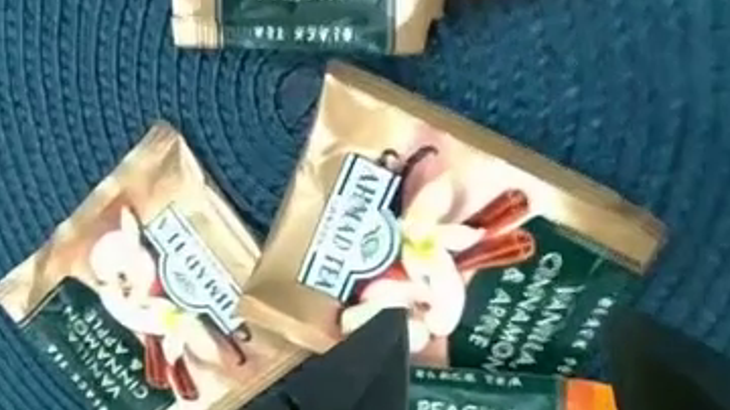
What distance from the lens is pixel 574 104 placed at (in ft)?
0.420

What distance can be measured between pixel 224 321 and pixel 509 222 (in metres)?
0.078

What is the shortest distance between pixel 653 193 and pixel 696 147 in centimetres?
1.2

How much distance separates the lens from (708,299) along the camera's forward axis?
12.5 centimetres

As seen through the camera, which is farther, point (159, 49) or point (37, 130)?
point (37, 130)

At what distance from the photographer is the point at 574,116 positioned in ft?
0.421

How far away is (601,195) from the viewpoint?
12.8cm

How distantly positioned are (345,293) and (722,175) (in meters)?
0.084

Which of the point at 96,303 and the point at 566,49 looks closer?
the point at 566,49

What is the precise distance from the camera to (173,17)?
0.159 m

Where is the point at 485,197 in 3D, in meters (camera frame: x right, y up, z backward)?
(0.025, 0.001, -0.134)

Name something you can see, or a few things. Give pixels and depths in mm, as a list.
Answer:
- vanilla tea sachet [447,262]: 140 mm

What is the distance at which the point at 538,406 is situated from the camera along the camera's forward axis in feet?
0.457

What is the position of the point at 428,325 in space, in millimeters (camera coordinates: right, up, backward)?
(15, -27, -146)

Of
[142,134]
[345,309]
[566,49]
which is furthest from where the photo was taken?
[142,134]

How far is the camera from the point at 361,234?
0.145 m

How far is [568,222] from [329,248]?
5.3 cm

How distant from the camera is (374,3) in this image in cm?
13.6
